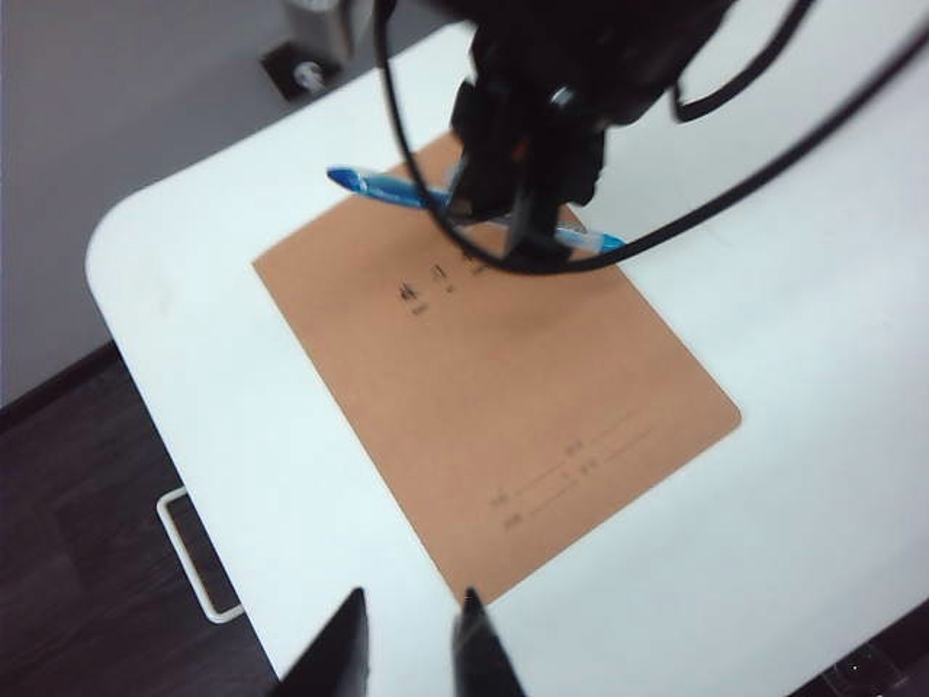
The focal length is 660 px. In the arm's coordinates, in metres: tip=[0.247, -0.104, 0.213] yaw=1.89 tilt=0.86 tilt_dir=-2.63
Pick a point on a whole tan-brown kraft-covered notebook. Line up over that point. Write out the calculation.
Whole tan-brown kraft-covered notebook: at (494, 385)
Where the gripper would land: (565, 590)
Gap right in the picture ≈ -0.037 m
Gap up in the picture ≈ 0.109 m
Picture right, in the arm's axes = (cos(yaw), sin(yaw)) = (cos(1.89), sin(1.89)) = (-0.314, 0.949)
Picture up, in the arm's axes = (-sin(yaw), cos(yaw)) = (-0.949, -0.314)
Move = gap right × picture right + gap up × picture up = -0.037 × (-0.314, 0.949) + 0.109 × (-0.949, -0.314) = (-0.092, -0.069) m
Target = tip + move = (0.247, -0.104) + (-0.092, -0.069) = (0.155, -0.173) m
Distance to move = √((-0.092)² + (-0.069)²) = 0.115 m
Lined up to begin with (within 0.02 m)? 0.115 ≥ 0.02, so no
